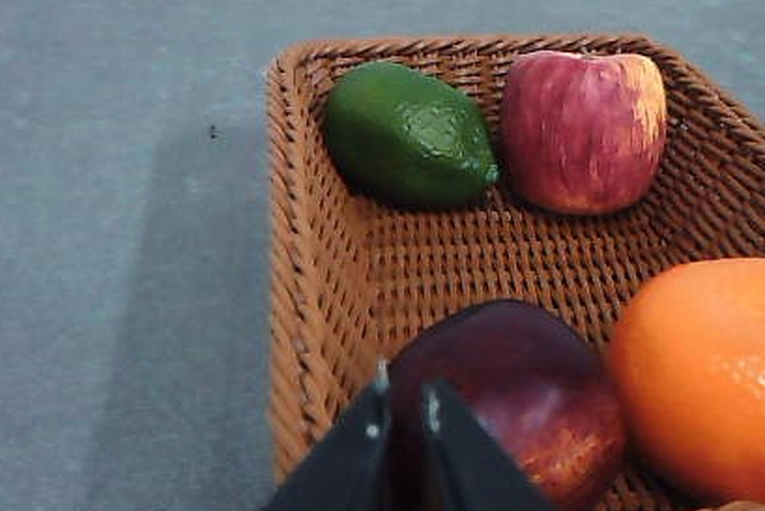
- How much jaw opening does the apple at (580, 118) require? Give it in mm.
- My estimate is 67 millimeters.
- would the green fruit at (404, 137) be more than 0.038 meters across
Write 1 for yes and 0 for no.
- 1
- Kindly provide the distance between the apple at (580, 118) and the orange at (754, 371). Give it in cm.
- Straight line: 14.6 centimeters.
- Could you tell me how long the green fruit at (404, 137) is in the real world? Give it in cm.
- I make the green fruit at (404, 137) about 8.1 centimeters.
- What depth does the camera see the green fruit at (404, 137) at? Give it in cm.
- I'd say 35.2 centimeters.
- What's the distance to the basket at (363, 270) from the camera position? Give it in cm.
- The camera is 33.4 centimeters from the basket at (363, 270).
